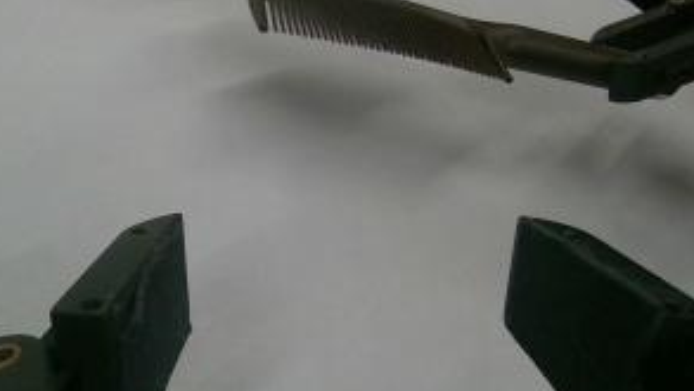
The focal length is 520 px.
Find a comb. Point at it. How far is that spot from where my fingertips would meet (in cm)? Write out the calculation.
Where the fingertips would meet: at (342, 253), depth ≈ 11.2 cm
Comb: at (323, 10), depth ≈ 20.9 cm
Forward = object depth - fingertip depth = 20.9 - 11.2 = 9.7 cm
Right of the fingertips ≈ 0.1 cm
Down from the fingertips ≈ -9.7 cm
Straight-line distance = sqrt(forward^2 + right^2 + down^2) = sqrt(9.7^2 + 0.1^2 + (-9.7)^2) = 13.7 cm
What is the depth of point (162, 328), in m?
0.088
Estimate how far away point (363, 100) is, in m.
0.260
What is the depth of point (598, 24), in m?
0.429
